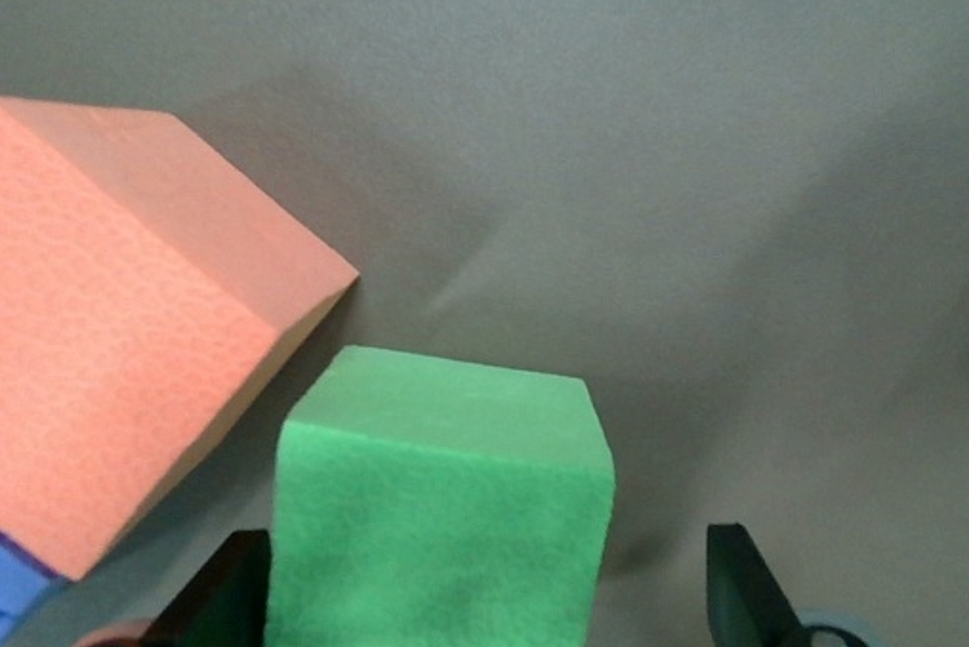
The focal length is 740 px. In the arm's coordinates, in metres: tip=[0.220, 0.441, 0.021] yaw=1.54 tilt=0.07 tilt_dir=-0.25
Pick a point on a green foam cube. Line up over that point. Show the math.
Green foam cube: pixel (437, 550)
Where the gripper would land: (491, 535)
Gap right in the image: about -0.007 m
Gap up in the image: about 0.017 m (measured parallel to the ground, though from here the point appears below the landing spot)
Image right, in the arm's axes = (cos(yaw), sin(yaw)) = (cos(1.54), sin(1.54)) = (0.031, 1.000)
Image up, in the arm's axes = (-sin(yaw), cos(yaw)) = (-1.000, 0.031)
Move = gap right * image right + gap up * image up = -0.007 * (0.031, 1.000) + 0.017 * (-1.000, 0.031) = (-0.017, -0.006) m
Target = tip + move = (0.220, 0.441) + (-0.017, -0.006) = (0.203, 0.435) m
Distance to move = sqrt((-0.017)^2 + (-0.006)^2) = 0.018 m
Lined up already (within 0.02 m)? 0.018 < 0.02, so yes
